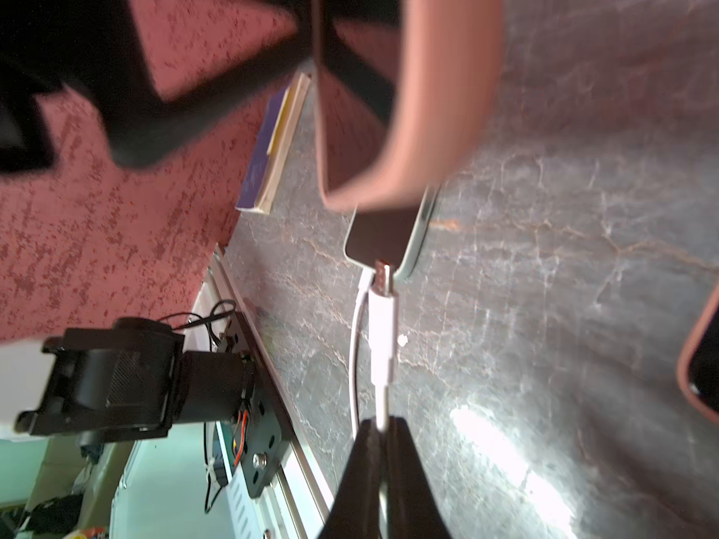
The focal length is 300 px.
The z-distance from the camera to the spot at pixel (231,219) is 0.57 metres.
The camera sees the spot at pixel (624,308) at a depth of 0.11 metres.
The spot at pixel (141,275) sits 0.54 metres from the camera.
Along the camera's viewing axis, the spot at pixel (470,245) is 0.17 metres out.
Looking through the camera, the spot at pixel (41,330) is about 0.51 metres away.
